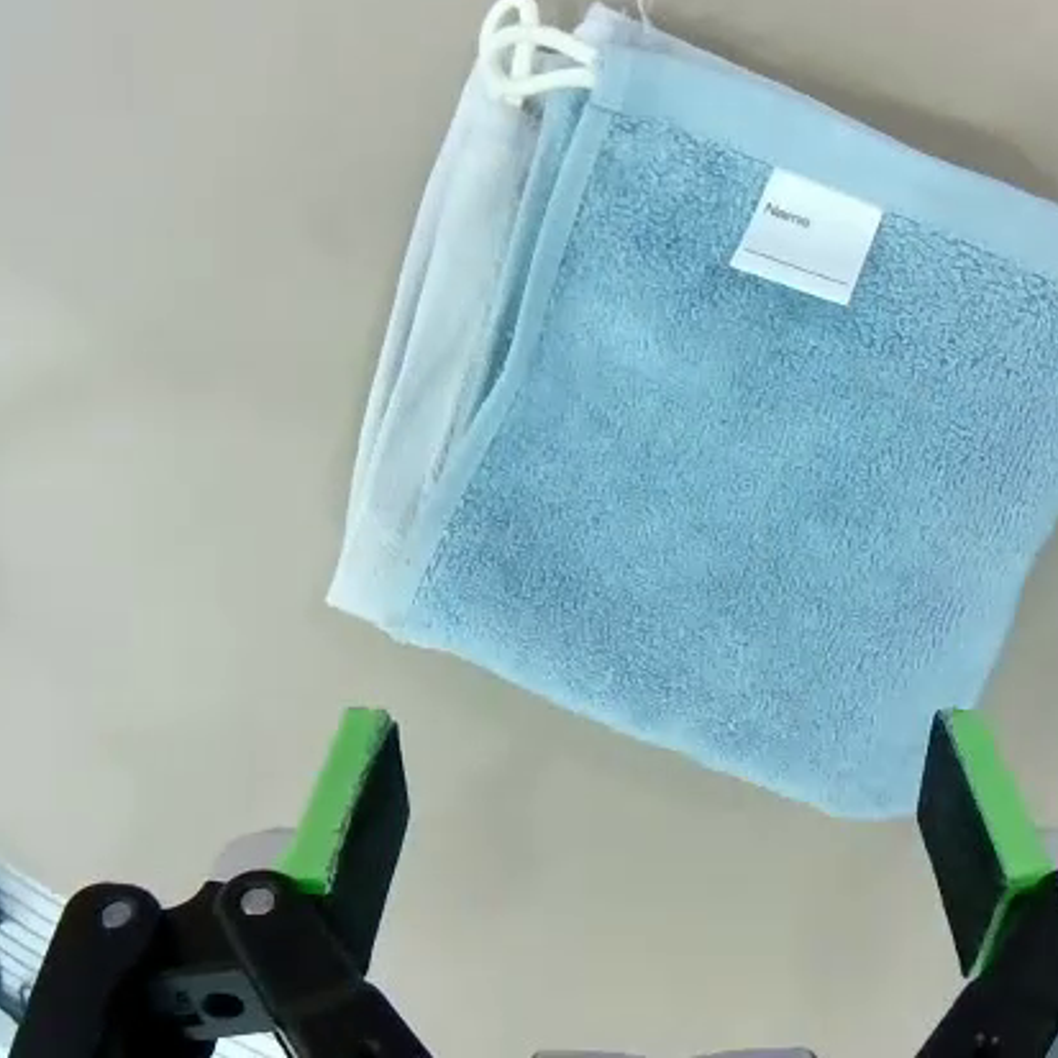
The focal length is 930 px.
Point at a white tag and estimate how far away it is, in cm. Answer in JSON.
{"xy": [805, 239], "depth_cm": 24.1}
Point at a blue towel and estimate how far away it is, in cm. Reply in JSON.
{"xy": [736, 513], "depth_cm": 25.3}
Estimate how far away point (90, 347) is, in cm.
30.8
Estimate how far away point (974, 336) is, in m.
0.238
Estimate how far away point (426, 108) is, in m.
0.277
